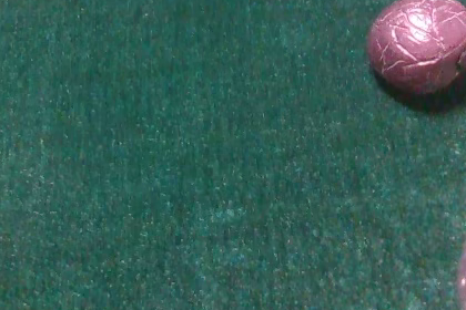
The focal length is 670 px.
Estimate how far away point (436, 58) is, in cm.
37.7
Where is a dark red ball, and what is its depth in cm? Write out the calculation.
Position in the image: (423, 40)
Opposite edges: (382, 77), (464, 6)
Size in the image = √((464 - 382)² + (77 - 6)²) = 108 px
Physical size ≈ 6.0 cm
Distance = focal length × physical size / size in the image = 670 × 6.0 / 108 = 37.2 cm
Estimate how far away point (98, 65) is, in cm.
42.4
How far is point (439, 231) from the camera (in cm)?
36.9
